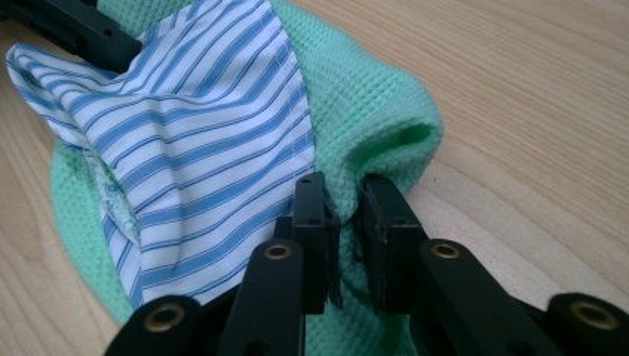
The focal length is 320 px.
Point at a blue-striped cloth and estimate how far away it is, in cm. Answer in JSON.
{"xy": [189, 126], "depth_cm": 10.6}
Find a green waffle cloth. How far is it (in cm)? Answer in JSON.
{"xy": [374, 114], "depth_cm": 8.9}
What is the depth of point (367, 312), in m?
0.083
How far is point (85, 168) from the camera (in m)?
0.103
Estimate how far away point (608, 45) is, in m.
0.145
